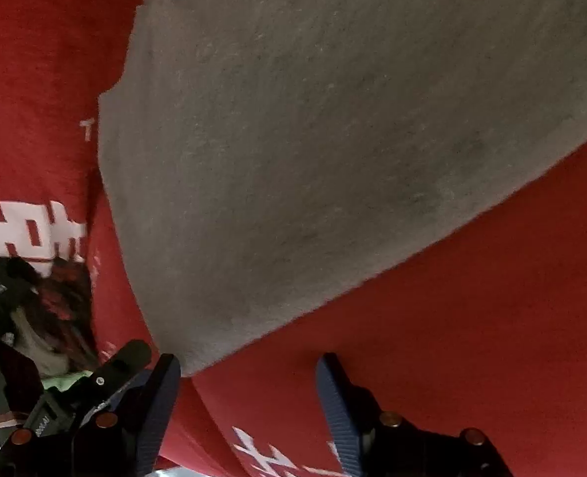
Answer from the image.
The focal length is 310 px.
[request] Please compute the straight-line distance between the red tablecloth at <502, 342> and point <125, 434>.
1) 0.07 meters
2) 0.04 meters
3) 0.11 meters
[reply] 3
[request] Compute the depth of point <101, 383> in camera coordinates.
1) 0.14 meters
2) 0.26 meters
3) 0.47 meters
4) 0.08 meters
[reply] 1
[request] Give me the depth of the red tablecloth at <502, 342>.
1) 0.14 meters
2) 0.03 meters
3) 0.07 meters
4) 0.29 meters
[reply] 3
